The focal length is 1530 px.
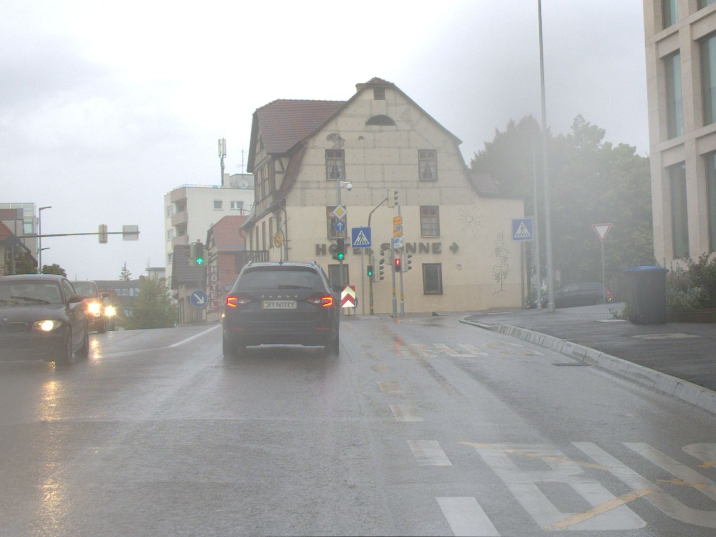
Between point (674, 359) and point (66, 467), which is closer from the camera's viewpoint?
point (66, 467)

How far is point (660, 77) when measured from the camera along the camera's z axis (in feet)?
174

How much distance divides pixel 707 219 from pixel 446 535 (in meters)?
43.0

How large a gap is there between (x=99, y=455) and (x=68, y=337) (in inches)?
472

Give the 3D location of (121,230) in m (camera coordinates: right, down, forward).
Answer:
(-12.09, -1.94, 78.70)

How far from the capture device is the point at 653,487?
32.9ft

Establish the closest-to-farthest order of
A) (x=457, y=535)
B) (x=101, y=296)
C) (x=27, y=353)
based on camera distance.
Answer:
(x=457, y=535) < (x=27, y=353) < (x=101, y=296)

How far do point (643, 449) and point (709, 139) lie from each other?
39036 mm

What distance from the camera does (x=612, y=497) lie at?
952 cm

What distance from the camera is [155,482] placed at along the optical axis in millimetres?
10085

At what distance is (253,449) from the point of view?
39.0ft

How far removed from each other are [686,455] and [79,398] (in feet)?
23.5

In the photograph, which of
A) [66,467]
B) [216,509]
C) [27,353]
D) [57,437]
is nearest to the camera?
[216,509]

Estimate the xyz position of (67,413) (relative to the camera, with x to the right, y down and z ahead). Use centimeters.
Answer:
(-275, 137, 1457)

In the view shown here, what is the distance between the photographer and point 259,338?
2226 cm

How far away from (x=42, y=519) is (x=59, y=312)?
1473 centimetres

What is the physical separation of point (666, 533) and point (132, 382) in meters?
10.7

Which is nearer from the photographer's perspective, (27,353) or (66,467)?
(66,467)

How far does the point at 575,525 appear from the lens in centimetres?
865

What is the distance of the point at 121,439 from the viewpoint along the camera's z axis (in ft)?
40.9

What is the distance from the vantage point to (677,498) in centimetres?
971

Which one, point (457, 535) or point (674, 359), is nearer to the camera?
point (457, 535)

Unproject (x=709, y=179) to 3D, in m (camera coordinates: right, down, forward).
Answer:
(11.41, -2.86, 49.64)
